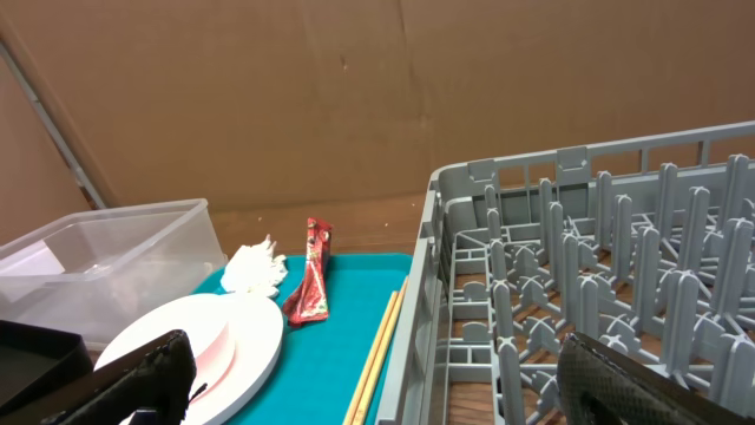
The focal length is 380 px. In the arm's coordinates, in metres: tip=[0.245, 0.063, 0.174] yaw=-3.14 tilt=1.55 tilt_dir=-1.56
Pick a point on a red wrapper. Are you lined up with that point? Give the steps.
Red wrapper: at (304, 306)
Where the gripper would land if it went straight down: below the picture
Error right in the picture ≈ -0.118 m
Error up in the picture ≈ 0.251 m
Picture right, in the arm's axes = (cos(yaw), sin(yaw)) = (cos(-3.14), sin(-3.14)) = (-1.000, -0.002)
Picture up, in the arm's axes = (-sin(yaw), cos(yaw)) = (0.002, -1.000)
Move = error right × picture right + error up × picture up = -0.118 × (-1.000, -0.002) + 0.251 × (0.002, -1.000) = (0.119, -0.251) m
Goal = tip + move = (0.245, 0.063) + (0.119, -0.251) = (0.364, -0.188) m
Length of the move = √(0.119² + (-0.251)²) = 0.278 m
Lined up (within 0.02 m)? 0.278 ≥ 0.02, so no
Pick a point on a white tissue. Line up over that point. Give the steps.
White tissue: at (255, 273)
Where the gripper would land if it went straight down: below the picture
Error right in the picture ≈ -0.194 m
Error up in the picture ≈ 0.326 m
Picture right, in the arm's axes = (cos(yaw), sin(yaw)) = (cos(-3.14), sin(-3.14)) = (-1.000, -0.002)
Picture up, in the arm's axes = (-sin(yaw), cos(yaw)) = (0.002, -1.000)
Move = error right × picture right + error up × picture up = -0.194 × (-1.000, -0.002) + 0.326 × (0.002, -1.000) = (0.195, -0.326) m
Goal = tip + move = (0.245, 0.063) + (0.195, -0.326) = (0.440, -0.263) m
Length of the move = √(0.195² + (-0.326)²) = 0.380 m
Lined up before moving (within 0.02 m)? 0.380 ≥ 0.02, so no
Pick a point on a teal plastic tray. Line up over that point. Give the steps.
Teal plastic tray: at (304, 394)
Where the gripper would land if it went straight down: below the picture
Error right in the picture ≈ -0.104 m
Error up in the picture ≈ 0.150 m
Picture right, in the arm's axes = (cos(yaw), sin(yaw)) = (cos(-3.14), sin(-3.14)) = (-1.000, -0.002)
Picture up, in the arm's axes = (-sin(yaw), cos(yaw)) = (0.002, -1.000)
Move = error right × picture right + error up × picture up = -0.104 × (-1.000, -0.002) + 0.150 × (0.002, -1.000) = (0.104, -0.150) m
Goal = tip + move = (0.245, 0.063) + (0.104, -0.150) = (0.349, -0.087) m
Length of the move = √(0.104² + (-0.150)²) = 0.183 m
Lined up before moving (within 0.02 m)? 0.183 ≥ 0.02, so no
